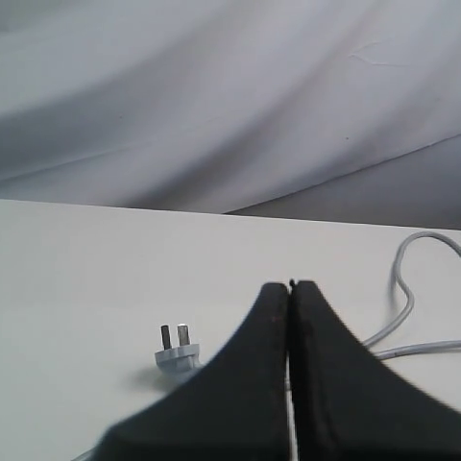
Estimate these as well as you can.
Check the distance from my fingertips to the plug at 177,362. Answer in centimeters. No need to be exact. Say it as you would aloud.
twenty-nine centimetres
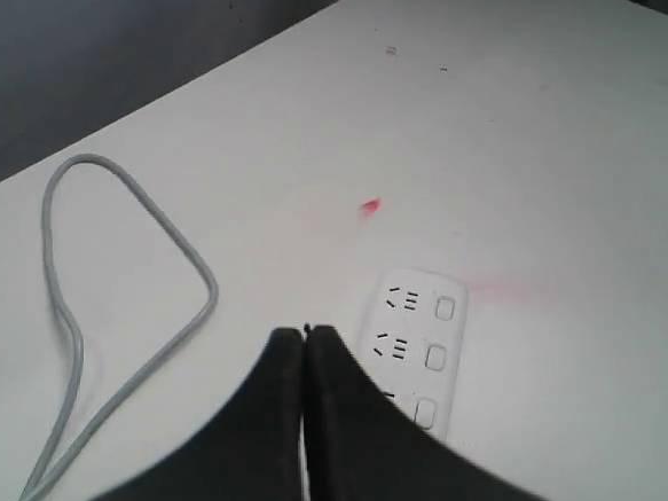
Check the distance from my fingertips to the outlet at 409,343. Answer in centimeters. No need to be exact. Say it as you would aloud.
thirty-one centimetres
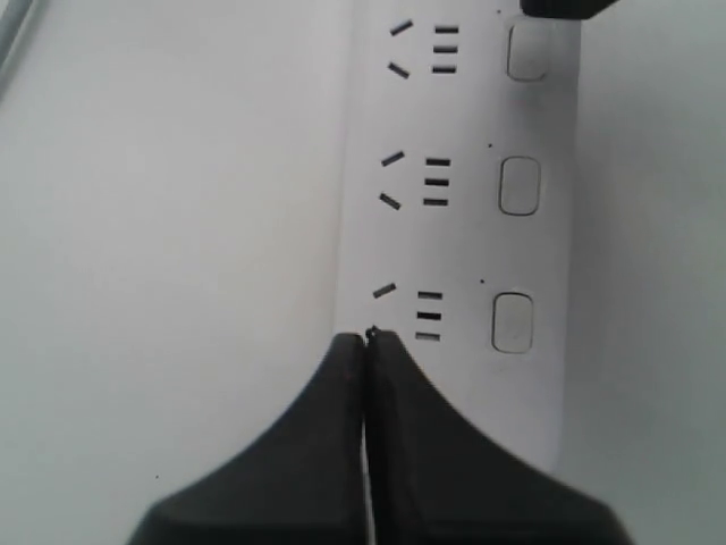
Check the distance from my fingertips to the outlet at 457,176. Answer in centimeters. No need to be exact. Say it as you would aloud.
nine centimetres
